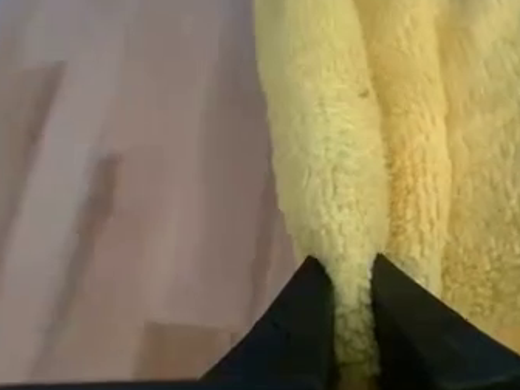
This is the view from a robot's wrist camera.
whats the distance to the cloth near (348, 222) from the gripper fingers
About 1.3 cm
